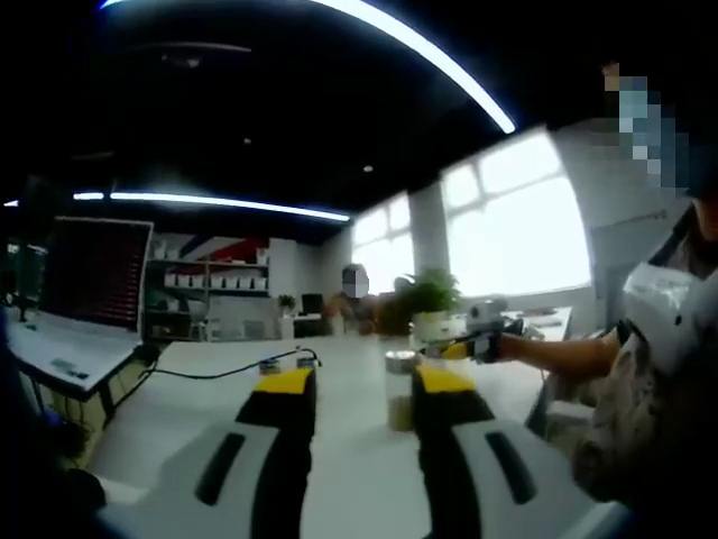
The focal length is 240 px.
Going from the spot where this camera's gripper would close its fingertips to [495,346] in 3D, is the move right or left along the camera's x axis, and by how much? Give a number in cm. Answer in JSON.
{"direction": "right", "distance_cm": 26.2}

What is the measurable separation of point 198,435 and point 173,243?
5.687 meters

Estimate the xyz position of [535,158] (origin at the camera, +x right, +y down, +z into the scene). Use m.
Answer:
(1.910, -1.201, 1.894)

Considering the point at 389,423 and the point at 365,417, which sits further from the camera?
the point at 365,417

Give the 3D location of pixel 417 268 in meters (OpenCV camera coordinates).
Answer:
(0.793, 0.036, 3.441)

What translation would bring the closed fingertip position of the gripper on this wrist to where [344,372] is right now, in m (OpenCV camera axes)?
(-0.055, 0.255, 0.504)

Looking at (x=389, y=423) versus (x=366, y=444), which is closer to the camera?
(x=366, y=444)

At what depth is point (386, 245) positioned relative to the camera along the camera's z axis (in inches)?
161.18

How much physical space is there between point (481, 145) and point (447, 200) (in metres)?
0.936

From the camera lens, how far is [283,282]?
5229mm

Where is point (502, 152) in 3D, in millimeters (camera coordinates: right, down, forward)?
(1679, -1397, 2258)

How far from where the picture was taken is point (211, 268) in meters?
4.405

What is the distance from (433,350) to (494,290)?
245.6 cm

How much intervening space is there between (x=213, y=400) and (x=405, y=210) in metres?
3.692

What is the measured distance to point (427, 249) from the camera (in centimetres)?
329.2

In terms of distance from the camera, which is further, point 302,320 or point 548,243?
point 302,320

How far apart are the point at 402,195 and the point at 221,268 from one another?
13.424 ft

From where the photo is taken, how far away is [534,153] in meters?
1.891

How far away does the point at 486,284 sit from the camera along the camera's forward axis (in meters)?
2.505

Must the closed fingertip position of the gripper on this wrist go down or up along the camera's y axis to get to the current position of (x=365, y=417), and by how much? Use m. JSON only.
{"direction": "down", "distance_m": 0.211}

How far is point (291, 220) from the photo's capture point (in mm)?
5370

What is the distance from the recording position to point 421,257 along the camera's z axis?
3.405m

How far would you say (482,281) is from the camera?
2.542 m

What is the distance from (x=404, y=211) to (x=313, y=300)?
206.2 cm

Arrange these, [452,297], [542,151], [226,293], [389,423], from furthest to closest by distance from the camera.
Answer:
[226,293]
[542,151]
[452,297]
[389,423]

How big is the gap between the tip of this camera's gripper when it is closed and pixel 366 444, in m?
0.239

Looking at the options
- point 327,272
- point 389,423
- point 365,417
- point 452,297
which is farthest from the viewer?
point 327,272
